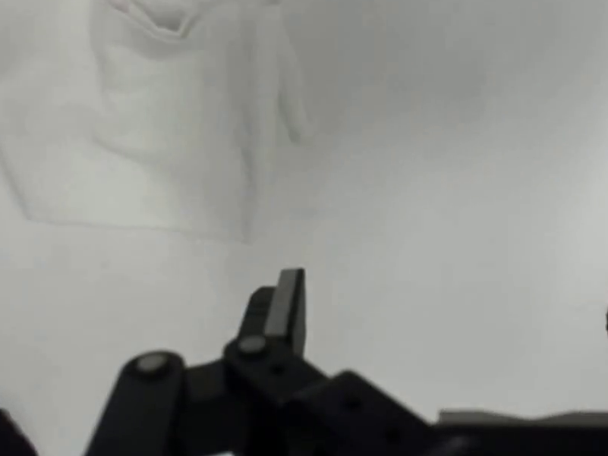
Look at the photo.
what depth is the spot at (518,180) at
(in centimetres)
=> 36.3 centimetres.
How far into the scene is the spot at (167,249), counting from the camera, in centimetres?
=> 37.8 centimetres.
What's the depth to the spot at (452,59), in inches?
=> 12.9 inches.
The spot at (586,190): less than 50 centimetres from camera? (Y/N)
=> Y.
